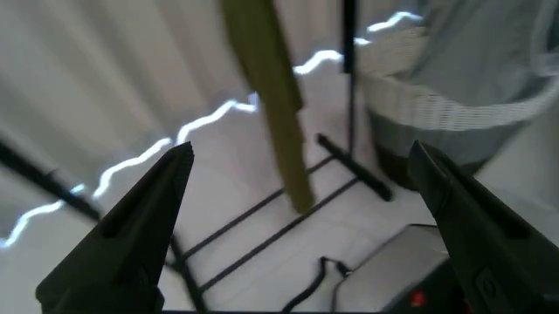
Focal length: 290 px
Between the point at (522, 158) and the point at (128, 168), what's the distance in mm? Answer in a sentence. Going straight from the point at (522, 158) to the point at (128, 168) covers 1620 mm.
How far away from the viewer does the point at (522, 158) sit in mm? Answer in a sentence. From the lens, the point at (522, 158) is about 1006 mm away.
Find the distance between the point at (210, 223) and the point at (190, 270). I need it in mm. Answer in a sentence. The distance from the point at (210, 223) to the point at (190, 270) is 183 mm.
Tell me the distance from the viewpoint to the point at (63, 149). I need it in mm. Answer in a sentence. From where the picture was taken, the point at (63, 149) is about 1134 mm away.
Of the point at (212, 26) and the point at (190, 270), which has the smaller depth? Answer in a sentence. Between the point at (190, 270) and the point at (212, 26), the nearer to the camera turns out to be the point at (190, 270).
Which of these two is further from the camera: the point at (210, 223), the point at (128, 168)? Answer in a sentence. Out of the point at (210, 223) and the point at (128, 168), the one further from the camera is the point at (128, 168).
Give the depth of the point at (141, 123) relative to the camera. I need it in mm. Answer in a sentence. In camera coordinates, the point at (141, 123) has a depth of 1267 mm.
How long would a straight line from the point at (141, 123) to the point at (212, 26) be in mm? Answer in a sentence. A straight line from the point at (141, 123) to the point at (212, 26) would be 528 mm long.
